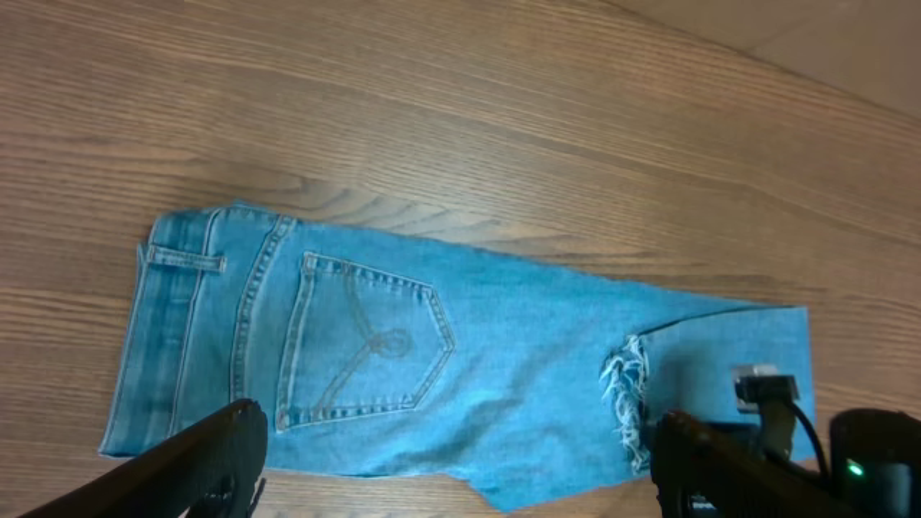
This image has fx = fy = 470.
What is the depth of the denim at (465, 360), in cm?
43.9
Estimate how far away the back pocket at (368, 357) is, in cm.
41.6
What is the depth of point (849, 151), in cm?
61.0
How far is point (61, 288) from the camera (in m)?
0.35
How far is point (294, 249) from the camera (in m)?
0.40
